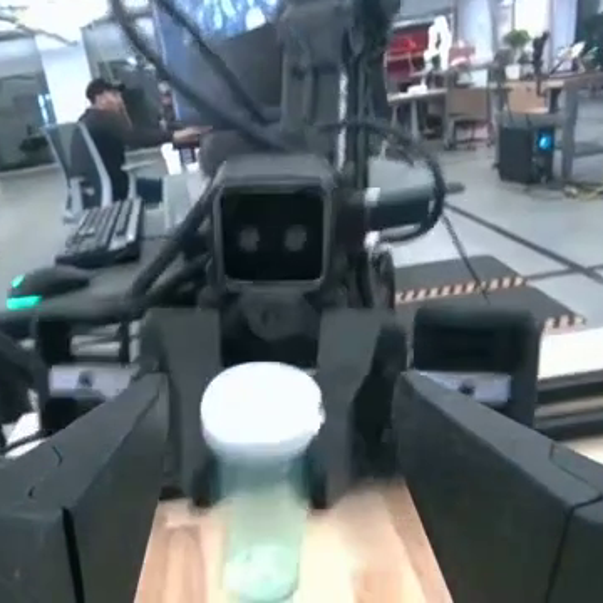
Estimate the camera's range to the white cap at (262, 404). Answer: Roughly 120 millimetres from the viewpoint.
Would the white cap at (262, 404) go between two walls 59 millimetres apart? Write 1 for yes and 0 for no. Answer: 1
